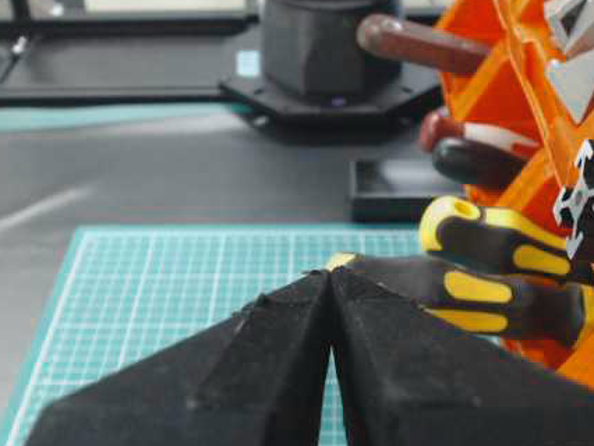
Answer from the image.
Compare the point at (290, 71) with the point at (50, 324): which one is closer to the camera?
Answer:
The point at (50, 324)
whether the point at (103, 237) is farther from the viewer than the point at (374, 331)
Answer:
Yes
Given 0.48 m, is the point at (145, 180) nearer the camera than that?
Answer:
No
Find how much deeper the point at (135, 117) is than the point at (565, 141) in this image.
Answer:
Approximately 0.506 m
Report the point-to-point distance between the point at (50, 324) and the point at (374, 331).
Answer:
Approximately 0.479 m
Now find how far the point at (290, 71) is from the point at (103, 237).
Answer:
Approximately 0.223 m
Could you work out the distance between the point at (145, 180) and the point at (135, 117)?
Answer:
Approximately 0.092 m
